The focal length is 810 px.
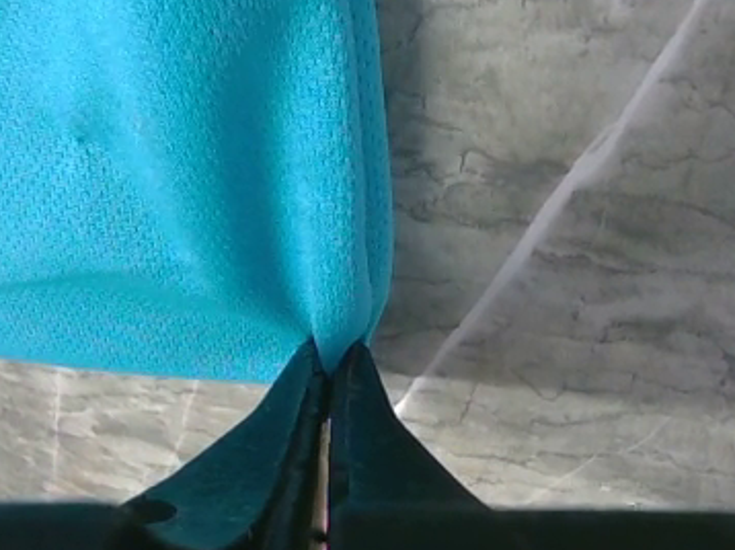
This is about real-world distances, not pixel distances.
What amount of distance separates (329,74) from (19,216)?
0.233 ft

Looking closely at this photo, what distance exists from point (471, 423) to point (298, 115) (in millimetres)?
76

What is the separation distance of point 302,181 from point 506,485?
87 mm

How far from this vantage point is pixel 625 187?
0.342 ft

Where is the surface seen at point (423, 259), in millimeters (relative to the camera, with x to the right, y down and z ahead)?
(9, -2, 127)

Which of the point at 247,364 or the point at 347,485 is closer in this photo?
the point at 347,485

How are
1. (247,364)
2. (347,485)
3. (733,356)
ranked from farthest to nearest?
1. (247,364)
2. (733,356)
3. (347,485)

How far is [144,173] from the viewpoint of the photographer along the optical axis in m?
0.122

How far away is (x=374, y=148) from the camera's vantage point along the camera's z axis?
0.110m

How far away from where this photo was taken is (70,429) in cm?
23.0

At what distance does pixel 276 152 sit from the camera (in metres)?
0.112

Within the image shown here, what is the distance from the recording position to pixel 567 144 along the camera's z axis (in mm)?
103

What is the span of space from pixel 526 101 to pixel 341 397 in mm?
47

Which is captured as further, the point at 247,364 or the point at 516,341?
the point at 247,364

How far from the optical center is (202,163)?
114 mm

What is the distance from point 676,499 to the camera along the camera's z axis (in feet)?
0.491

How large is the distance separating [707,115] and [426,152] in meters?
0.036

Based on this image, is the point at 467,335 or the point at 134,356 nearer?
the point at 467,335

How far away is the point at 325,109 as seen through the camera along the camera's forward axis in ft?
0.340

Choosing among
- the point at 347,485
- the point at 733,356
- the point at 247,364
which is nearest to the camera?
the point at 347,485

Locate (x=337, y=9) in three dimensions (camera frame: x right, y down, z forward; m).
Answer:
(-0.003, -0.031, 0.094)

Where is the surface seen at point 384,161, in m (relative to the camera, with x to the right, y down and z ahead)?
(0.002, -0.016, 0.112)

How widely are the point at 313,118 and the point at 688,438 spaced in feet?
0.274
